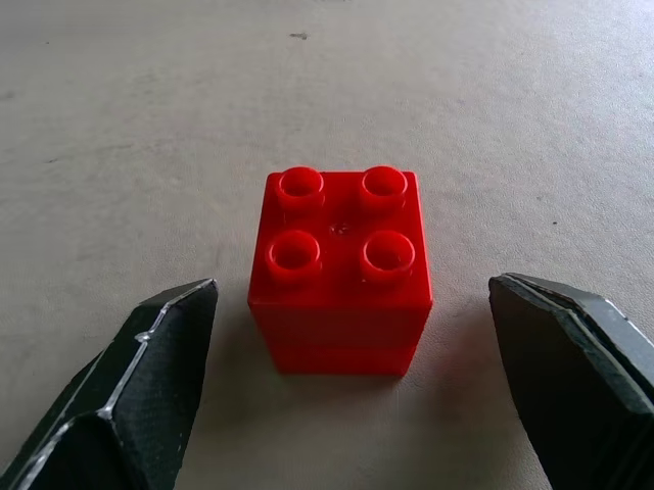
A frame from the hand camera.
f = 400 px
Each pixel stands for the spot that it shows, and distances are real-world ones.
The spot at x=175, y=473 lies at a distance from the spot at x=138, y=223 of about 3 in.
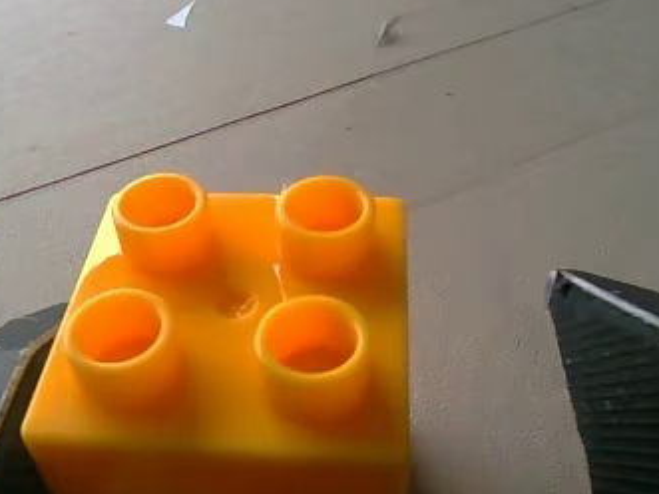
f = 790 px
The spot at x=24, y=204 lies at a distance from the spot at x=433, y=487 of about 4 in.
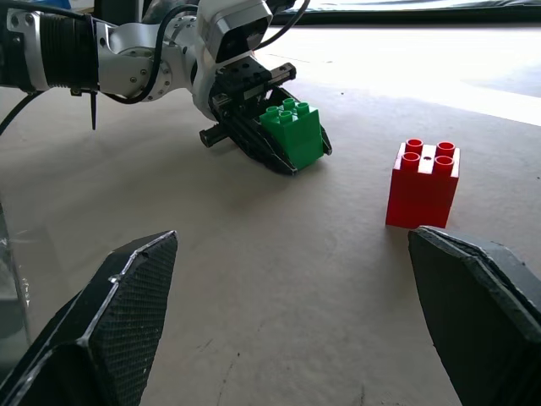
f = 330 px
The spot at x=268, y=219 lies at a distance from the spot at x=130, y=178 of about 5 in.
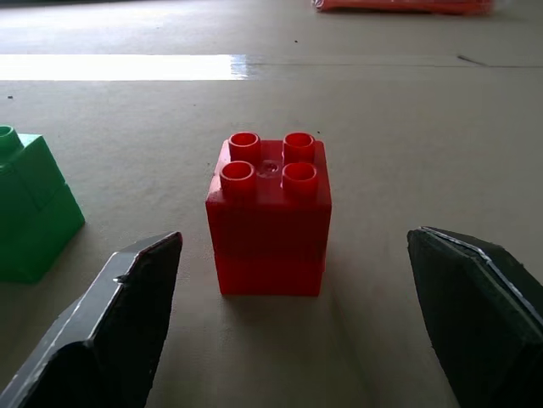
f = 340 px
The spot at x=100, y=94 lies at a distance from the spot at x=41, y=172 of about 5 in.
